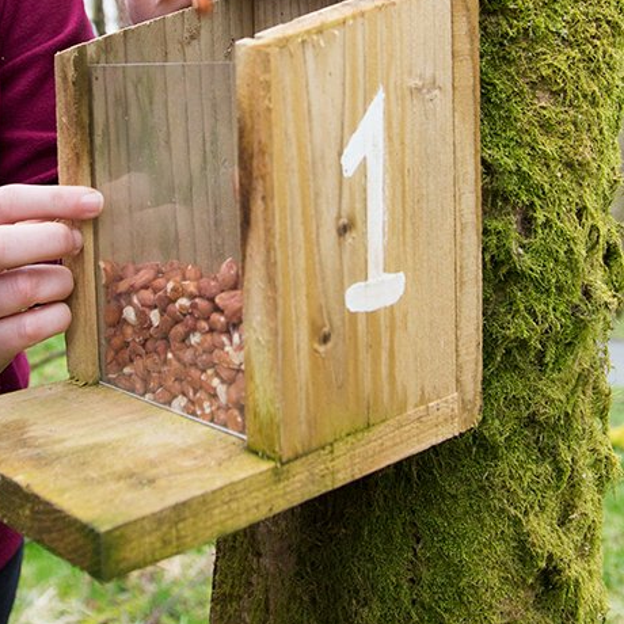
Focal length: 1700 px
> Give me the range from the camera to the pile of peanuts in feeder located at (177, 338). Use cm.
Approx. 86.1 centimeters
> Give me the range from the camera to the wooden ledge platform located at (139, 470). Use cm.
Approx. 76.5 centimeters
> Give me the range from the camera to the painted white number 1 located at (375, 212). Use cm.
Approx. 80.9 centimeters
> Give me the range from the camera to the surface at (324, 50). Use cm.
Approx. 78.1 centimeters
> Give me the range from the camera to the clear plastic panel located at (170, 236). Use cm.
Approx. 87.6 centimeters
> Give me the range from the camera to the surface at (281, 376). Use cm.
Approx. 77.2 centimeters
